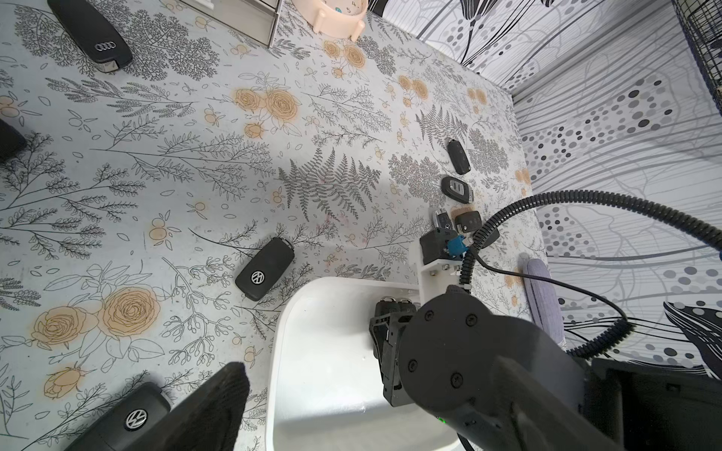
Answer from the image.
After rotating the image 360 degrees, does the VW fob seen at (266,269) appear to the left of the Audi fob seen at (91,33)?
no
To line the Audi fob seen at (91,33) up horizontally with the VW fob seen at (266,269) in the image, which way should it not slide, left or right?
left
